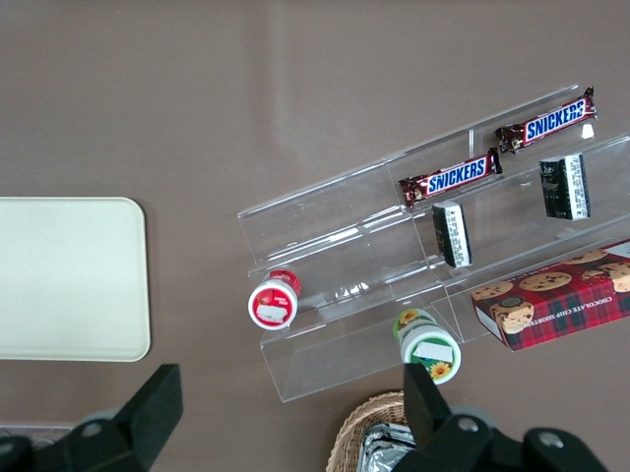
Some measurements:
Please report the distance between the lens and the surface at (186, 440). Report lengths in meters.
I'd say 0.635 m.
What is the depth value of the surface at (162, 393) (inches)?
4.9 in from the camera.
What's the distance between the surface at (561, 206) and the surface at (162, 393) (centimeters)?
Just about 44.4 cm.
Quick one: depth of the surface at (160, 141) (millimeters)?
Depth: 575 mm.
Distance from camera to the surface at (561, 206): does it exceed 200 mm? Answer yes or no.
yes
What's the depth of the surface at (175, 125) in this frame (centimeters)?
Estimated at 57.1 cm.
